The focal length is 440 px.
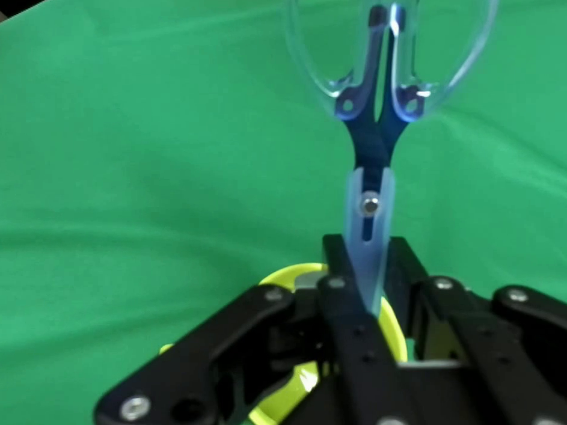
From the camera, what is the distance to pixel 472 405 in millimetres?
85

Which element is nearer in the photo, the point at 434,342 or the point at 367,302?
the point at 434,342

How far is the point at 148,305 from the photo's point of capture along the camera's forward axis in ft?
0.980

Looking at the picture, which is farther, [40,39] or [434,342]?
[40,39]

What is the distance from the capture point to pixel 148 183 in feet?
1.093

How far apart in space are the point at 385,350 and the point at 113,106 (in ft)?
1.070

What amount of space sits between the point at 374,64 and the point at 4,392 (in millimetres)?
284

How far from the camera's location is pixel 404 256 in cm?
15.0

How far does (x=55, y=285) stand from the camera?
11.67 inches

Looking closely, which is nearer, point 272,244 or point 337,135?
point 272,244

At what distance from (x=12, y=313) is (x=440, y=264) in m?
0.299

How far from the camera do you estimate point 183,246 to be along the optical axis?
317mm

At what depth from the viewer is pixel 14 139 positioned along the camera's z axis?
0.332m

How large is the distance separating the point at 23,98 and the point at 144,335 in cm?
20.9

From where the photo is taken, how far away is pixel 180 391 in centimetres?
8.6

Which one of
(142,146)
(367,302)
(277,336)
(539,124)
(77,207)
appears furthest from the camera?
(539,124)

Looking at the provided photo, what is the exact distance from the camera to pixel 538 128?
398 millimetres

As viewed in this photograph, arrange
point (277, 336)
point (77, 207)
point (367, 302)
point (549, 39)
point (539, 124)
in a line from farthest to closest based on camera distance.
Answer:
point (549, 39)
point (539, 124)
point (77, 207)
point (367, 302)
point (277, 336)

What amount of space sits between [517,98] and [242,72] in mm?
256

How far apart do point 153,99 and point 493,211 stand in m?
0.292

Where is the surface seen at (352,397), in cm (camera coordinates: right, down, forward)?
(1.2, 3.2, 7.5)

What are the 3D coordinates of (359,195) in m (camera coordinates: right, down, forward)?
(0.027, -0.006, 0.156)

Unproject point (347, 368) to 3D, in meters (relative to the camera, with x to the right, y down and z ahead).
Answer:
(0.012, 0.030, 0.085)
